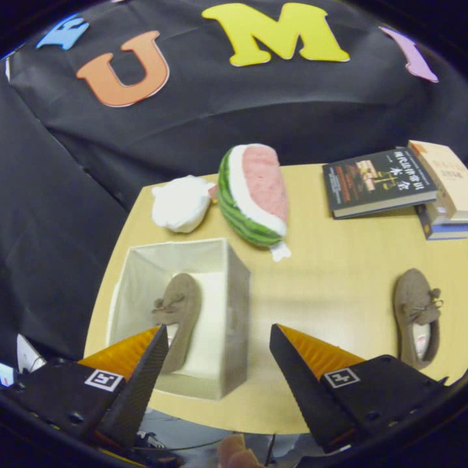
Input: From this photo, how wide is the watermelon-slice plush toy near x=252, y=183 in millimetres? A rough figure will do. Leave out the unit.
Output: 139
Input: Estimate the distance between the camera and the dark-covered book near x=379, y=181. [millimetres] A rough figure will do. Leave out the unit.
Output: 360
